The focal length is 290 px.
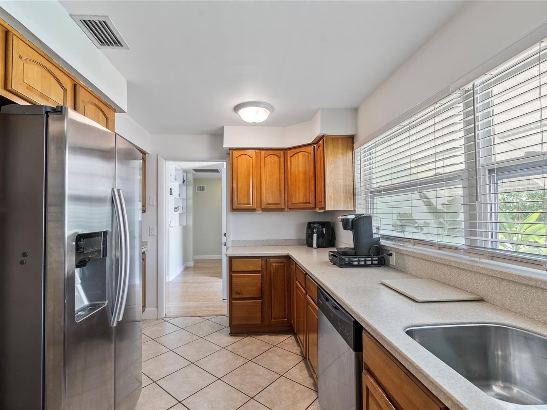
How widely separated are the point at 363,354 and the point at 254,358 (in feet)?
5.48

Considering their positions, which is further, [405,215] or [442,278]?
[405,215]

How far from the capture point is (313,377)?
7.42 feet

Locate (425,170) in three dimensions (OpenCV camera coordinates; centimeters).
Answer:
(100, -23, 197)

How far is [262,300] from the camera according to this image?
125 inches

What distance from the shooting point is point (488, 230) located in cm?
142

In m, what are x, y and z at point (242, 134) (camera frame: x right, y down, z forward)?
(-0.38, -0.86, 3.57)

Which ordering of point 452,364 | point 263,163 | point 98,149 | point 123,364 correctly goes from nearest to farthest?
point 452,364, point 98,149, point 123,364, point 263,163

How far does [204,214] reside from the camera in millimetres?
7880

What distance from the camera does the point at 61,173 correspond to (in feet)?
3.82

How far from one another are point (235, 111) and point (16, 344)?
98.9 inches

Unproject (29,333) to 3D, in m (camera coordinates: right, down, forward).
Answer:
(-0.96, 0.50, 1.12)

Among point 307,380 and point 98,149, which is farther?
point 307,380

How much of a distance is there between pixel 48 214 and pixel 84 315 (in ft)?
1.61

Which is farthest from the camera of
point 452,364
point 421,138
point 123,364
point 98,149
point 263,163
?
point 263,163

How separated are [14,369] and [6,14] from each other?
4.63 feet

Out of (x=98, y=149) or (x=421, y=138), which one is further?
(x=421, y=138)

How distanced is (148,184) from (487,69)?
359 cm

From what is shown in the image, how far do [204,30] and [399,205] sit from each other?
1.86 m

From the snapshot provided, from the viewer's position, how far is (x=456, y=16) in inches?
63.0

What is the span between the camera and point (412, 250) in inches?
80.3

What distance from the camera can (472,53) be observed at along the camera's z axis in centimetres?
150

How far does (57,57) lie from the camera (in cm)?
149
